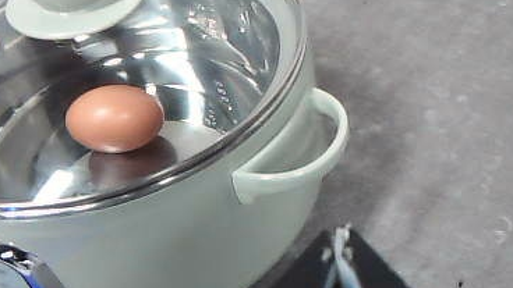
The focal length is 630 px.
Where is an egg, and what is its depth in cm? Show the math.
Position in the image: (115, 118)
Endpoints: (66, 118), (163, 118)
Apparent size = 163 - 66 = 97 px
True size ≈ 5.8 cm
Distance = focal length × true size / apparent size = 630 × 5.8 / 97 = 37.7 cm
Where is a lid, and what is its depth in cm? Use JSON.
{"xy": [208, 35], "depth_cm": 42.9}
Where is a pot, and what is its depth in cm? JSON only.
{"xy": [43, 234], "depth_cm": 28.0}
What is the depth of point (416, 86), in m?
0.516
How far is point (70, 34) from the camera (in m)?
0.312
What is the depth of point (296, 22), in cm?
36.6
